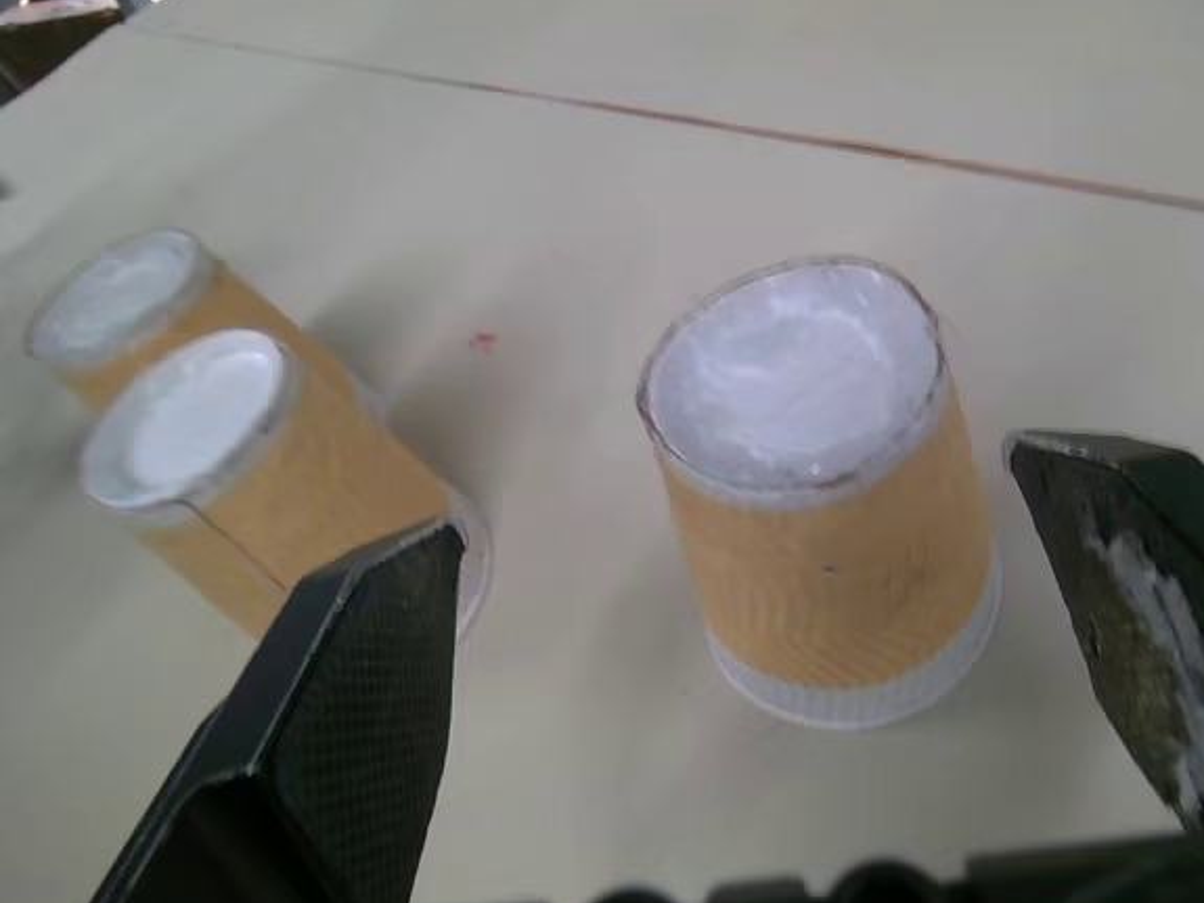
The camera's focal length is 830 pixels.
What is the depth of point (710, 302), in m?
0.16
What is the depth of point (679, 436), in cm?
14.5
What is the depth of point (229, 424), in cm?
18.2
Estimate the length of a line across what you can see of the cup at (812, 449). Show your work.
Actual size ≈ 9.6 cm
Edge pixels: (759, 272), (895, 719)
Apparent size = sqrt((895 - 759)^2 + (719 - 272)^2) = 467 px
